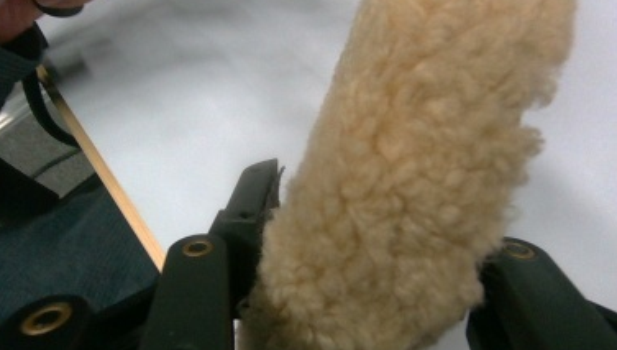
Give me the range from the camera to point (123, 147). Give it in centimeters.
20.1
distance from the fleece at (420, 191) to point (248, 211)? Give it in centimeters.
4.1
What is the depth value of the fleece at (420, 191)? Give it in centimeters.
6.4
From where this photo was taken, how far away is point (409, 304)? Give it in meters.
0.067
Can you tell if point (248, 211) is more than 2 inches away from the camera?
yes
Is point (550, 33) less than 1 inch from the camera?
no
